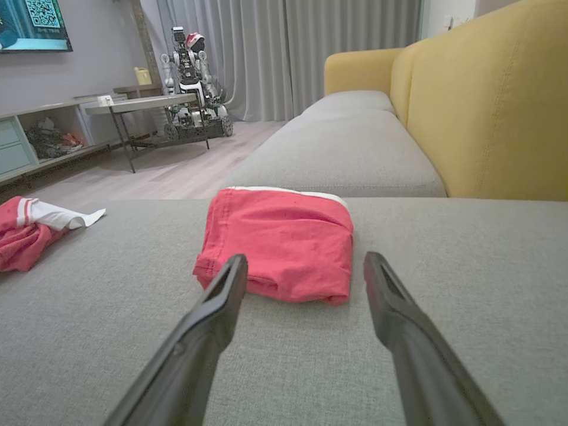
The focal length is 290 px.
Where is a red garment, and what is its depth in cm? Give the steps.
Location: (286, 226)
Endpoints: (204, 237), (351, 252)
Apparent size = √((351 − 204)² + (252 − 237)²) = 148 px
Actual size ≈ 15.3 cm
Distance from the camera = focal length × actual size ÷ apparent size = 290 × 15.3 ÷ 148 = 30.0 cm
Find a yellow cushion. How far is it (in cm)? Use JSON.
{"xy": [544, 83], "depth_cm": 46.2}
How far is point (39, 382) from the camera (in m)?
0.23
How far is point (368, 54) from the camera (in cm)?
254.6
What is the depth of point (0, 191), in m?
2.00
